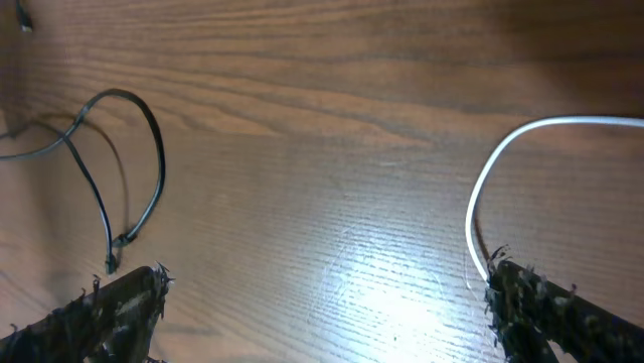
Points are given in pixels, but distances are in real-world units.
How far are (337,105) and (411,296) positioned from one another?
13.3 cm

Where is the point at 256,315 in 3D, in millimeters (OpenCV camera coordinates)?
(-52, 112, 271)

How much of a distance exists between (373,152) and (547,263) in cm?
11.3

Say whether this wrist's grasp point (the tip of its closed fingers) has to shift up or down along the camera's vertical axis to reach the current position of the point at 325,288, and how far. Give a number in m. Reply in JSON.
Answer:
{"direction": "down", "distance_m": 0.044}

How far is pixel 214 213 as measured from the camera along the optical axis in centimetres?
27.8

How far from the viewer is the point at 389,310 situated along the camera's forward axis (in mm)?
216

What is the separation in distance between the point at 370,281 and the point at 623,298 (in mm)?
130

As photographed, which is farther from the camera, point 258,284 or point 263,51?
point 258,284

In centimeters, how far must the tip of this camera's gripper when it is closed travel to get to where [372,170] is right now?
12.7

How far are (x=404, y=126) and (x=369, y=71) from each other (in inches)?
1.62

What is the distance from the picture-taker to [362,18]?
0.662 feet

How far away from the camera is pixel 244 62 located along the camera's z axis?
0.247 meters

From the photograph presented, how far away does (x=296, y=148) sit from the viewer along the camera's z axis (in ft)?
0.769

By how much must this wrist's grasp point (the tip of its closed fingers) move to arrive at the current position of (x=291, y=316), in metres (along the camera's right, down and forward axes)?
(-0.021, 0.071, 0.159)

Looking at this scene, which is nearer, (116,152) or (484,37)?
(484,37)

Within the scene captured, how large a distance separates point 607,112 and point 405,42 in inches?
4.19

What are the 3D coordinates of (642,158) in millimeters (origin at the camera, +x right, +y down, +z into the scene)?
(150, -10, 150)

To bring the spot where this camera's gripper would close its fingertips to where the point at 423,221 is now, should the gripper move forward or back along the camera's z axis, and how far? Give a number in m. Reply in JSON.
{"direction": "forward", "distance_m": 0.104}

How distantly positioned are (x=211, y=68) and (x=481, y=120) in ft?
0.664

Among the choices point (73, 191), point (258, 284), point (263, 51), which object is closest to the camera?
point (263, 51)

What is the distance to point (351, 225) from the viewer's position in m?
0.222

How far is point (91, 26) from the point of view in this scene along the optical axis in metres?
0.328

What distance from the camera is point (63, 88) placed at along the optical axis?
36.2 centimetres

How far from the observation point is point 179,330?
0.319 m

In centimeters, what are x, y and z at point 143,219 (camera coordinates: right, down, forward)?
(-17.4, 3.9, 32.2)

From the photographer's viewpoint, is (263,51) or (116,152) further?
(116,152)

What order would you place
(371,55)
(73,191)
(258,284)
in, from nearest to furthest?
(371,55) < (258,284) < (73,191)
